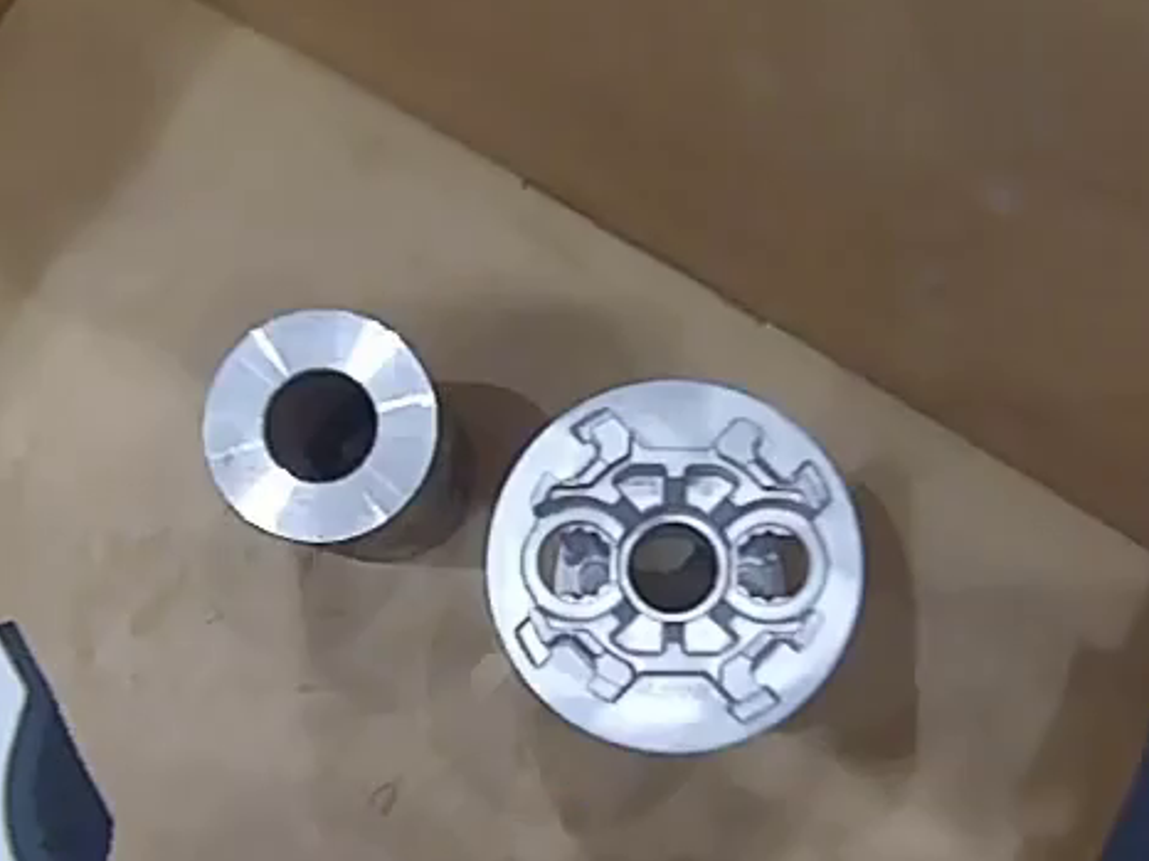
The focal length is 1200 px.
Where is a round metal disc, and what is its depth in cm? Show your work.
Position in the image: (319, 410)
Endpoints: (203, 426), (442, 426)
Span in the image = 442 - 203 = 239 px
Physical span ≈ 3.9 cm
Depth = focal length × physical span / span in the image = 1200 × 3.9 / 239 = 19.6 cm
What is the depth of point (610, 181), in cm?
22.4
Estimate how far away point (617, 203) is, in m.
0.234
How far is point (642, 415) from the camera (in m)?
0.189
